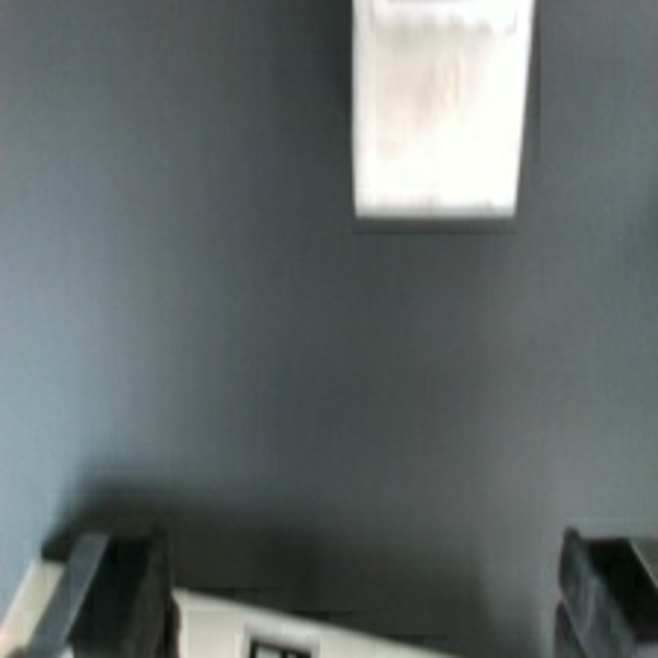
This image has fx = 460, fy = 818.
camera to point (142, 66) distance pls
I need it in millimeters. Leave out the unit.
114

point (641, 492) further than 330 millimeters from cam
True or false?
False.

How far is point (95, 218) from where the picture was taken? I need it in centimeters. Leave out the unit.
12.4

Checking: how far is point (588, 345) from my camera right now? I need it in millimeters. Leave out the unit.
131

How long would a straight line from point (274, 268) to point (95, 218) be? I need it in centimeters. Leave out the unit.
4.8

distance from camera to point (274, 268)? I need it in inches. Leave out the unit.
5.0

